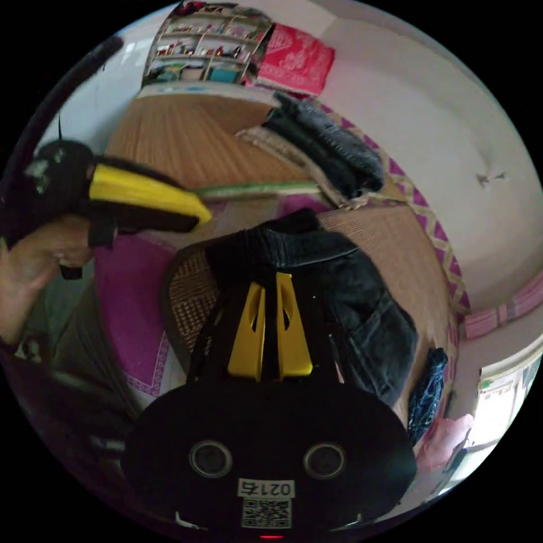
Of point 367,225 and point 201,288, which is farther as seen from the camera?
point 367,225

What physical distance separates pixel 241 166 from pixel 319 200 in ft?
0.744

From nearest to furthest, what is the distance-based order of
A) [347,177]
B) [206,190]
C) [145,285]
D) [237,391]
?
1. [237,391]
2. [145,285]
3. [206,190]
4. [347,177]

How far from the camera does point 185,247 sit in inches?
8.43

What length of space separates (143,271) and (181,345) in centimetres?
11.8

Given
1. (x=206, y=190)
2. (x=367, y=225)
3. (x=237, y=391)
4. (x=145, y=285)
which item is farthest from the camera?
(x=367, y=225)

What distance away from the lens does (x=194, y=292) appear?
200 millimetres

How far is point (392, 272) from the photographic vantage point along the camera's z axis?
1.464 ft

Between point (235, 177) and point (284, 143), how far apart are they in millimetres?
211

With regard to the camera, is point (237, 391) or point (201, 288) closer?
point (237, 391)

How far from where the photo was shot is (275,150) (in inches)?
14.95

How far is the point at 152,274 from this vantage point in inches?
7.49

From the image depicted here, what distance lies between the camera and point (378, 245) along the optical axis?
45.8cm

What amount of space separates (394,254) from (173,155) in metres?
0.767

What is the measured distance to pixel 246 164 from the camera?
33.5 cm

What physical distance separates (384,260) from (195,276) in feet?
1.735

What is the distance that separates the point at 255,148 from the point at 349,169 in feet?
0.889

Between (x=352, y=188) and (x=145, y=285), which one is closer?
(x=145, y=285)

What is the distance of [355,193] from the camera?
360 millimetres

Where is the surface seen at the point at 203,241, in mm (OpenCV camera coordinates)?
(-105, -52, 226)

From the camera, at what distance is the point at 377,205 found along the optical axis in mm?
629

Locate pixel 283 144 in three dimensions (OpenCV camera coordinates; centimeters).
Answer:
(3.1, -37.5, 36.6)

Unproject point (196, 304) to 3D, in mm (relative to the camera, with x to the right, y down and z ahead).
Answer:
(-100, 37, 196)
